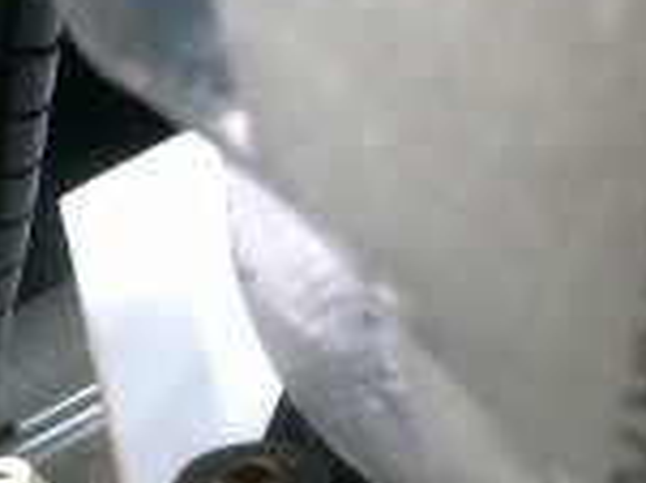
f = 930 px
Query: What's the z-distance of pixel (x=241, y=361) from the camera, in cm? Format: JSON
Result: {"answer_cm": 30.1}
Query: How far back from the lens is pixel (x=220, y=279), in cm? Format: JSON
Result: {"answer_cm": 33.3}
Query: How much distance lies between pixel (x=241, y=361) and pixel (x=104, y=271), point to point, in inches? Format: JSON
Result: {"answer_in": 3.4}
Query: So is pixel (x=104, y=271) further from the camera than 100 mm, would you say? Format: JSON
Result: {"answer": true}
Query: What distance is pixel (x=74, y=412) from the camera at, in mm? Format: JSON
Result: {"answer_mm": 1347}
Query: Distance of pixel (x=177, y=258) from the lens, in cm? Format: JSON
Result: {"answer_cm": 34.9}
